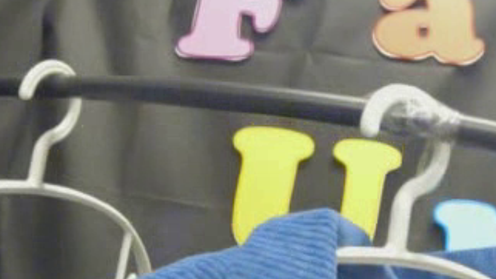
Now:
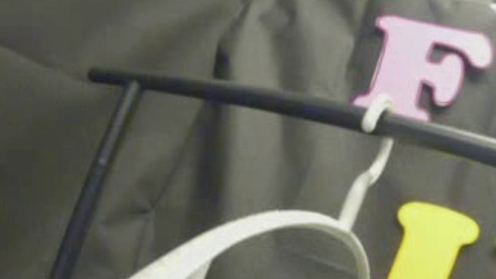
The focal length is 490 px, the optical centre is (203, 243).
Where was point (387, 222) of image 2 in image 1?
[226, 151]
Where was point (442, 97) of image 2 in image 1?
[263, 24]
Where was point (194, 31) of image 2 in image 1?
[19, 6]
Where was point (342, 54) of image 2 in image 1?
[164, 1]
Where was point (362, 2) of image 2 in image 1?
out of view
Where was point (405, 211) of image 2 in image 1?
[240, 138]
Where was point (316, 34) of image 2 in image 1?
out of view
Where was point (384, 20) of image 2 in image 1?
out of view
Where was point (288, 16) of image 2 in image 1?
out of view
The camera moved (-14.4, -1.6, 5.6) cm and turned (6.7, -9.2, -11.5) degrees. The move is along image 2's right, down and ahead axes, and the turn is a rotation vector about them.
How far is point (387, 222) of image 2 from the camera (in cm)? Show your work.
Same point in image 1: (226, 151)
Lens distortion: too large to triangulate
Depth ≈ 94.9 cm
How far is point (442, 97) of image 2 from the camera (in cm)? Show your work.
Same point in image 1: (263, 24)
Lens distortion: too large to triangulate
Depth ≈ 95.9 cm
